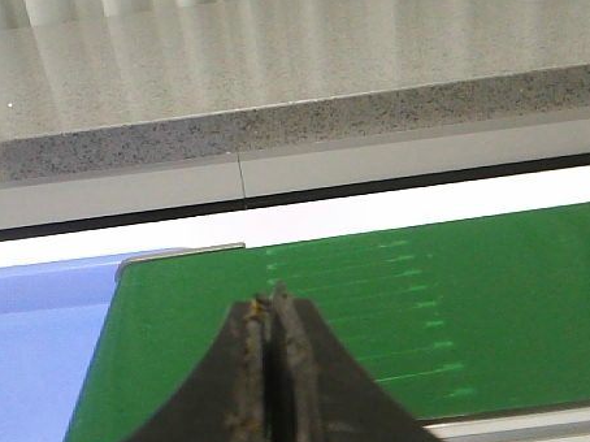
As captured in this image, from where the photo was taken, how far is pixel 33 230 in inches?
23.06

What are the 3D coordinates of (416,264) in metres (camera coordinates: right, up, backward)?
(0.065, -0.023, -0.347)

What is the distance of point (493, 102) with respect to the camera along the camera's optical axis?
1.816ft

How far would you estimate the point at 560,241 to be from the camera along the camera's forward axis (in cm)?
35.2

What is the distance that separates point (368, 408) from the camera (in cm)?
8.1

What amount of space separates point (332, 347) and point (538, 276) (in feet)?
0.840

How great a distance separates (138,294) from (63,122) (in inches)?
10.73

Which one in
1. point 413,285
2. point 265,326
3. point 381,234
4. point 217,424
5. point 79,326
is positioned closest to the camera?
point 217,424

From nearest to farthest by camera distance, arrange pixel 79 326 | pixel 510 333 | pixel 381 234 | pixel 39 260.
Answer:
pixel 510 333, pixel 381 234, pixel 79 326, pixel 39 260

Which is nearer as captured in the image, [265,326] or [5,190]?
[265,326]

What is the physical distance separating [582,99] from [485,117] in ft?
0.275

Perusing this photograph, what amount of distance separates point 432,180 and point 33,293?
13.93 inches

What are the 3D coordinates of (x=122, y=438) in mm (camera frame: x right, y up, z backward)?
(-70, -88, -261)

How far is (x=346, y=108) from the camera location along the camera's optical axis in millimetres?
545

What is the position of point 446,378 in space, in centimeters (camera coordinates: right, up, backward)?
(6.2, -6.5, -27.1)

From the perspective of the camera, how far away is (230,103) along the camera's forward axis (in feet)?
1.819

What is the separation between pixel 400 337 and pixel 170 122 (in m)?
0.317

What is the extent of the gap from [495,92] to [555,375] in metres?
0.337

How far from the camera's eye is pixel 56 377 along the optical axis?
397mm

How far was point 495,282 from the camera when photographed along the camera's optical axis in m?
0.326

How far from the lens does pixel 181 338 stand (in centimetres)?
31.4

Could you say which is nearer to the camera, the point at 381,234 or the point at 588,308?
the point at 588,308

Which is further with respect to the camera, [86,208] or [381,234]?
[86,208]
